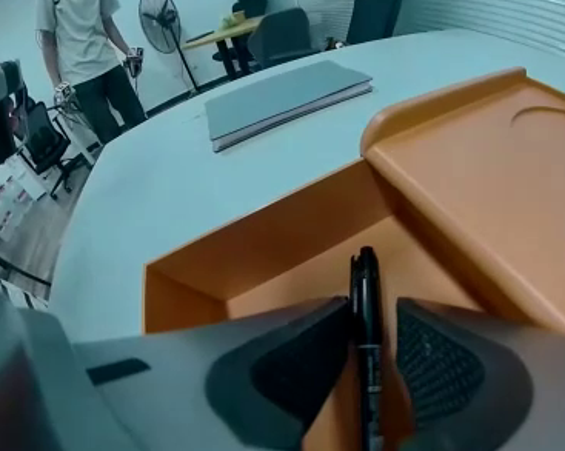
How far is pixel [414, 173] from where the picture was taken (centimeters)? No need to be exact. 8 cm.
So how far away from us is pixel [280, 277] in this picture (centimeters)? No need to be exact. Roughly 15 cm.
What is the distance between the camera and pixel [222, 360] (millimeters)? Maybe 67 mm.
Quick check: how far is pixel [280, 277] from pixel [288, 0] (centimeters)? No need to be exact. Just about 235 cm.
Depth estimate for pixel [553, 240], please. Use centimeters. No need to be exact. 4 cm or so.
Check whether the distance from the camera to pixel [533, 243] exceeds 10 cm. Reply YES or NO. NO
